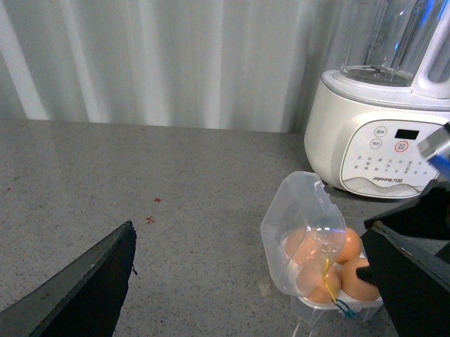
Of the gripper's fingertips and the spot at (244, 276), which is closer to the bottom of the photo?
the spot at (244, 276)

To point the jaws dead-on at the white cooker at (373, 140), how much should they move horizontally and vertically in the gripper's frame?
20.6 cm right, 9.2 cm down

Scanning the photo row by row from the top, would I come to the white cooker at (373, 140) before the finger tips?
yes

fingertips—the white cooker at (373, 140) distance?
37.0 cm

